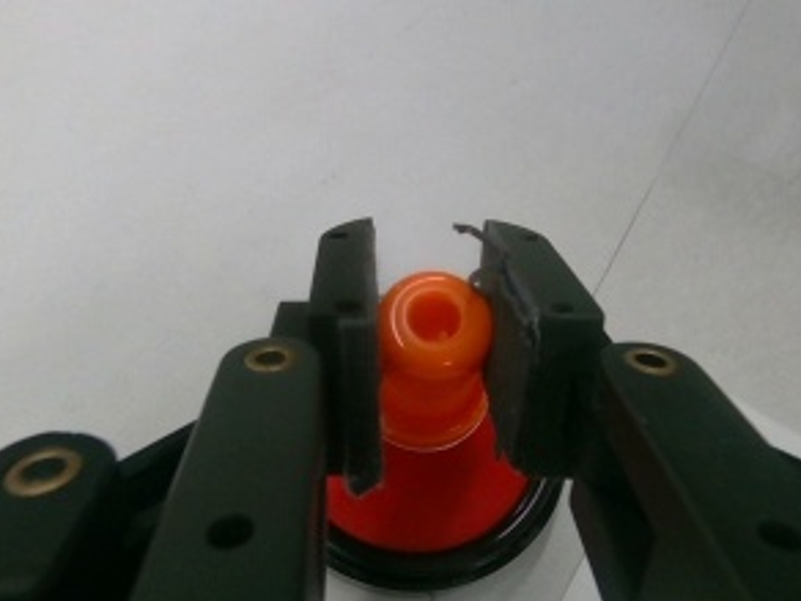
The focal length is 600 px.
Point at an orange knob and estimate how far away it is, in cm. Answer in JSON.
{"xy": [432, 311], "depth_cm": 10.0}
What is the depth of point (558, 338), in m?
0.077
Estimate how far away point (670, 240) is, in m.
0.178
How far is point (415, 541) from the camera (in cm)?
11.7
